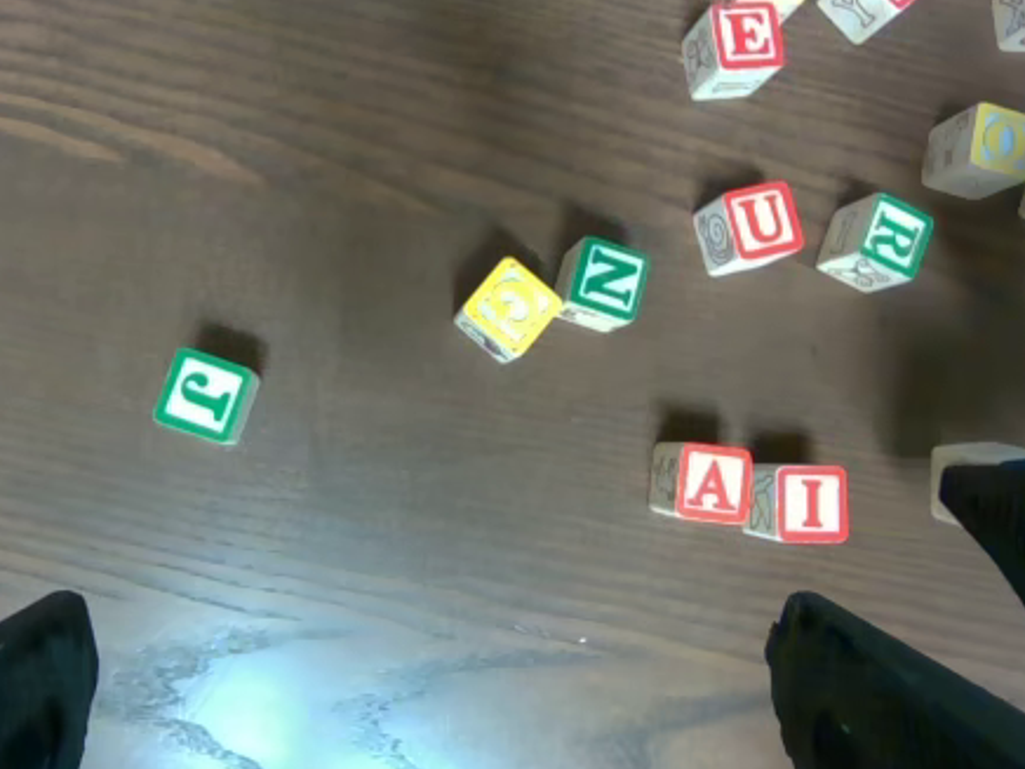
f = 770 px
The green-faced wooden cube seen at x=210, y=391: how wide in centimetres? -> 3
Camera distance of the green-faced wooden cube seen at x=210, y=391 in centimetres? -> 29
